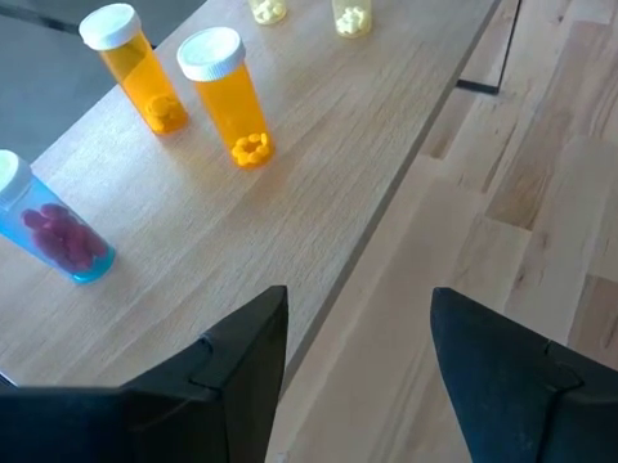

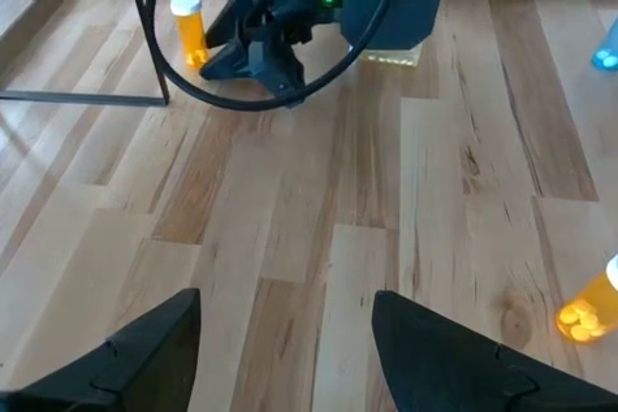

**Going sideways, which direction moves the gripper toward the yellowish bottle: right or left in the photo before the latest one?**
left

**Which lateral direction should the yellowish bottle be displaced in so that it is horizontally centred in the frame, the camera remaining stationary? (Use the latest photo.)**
right

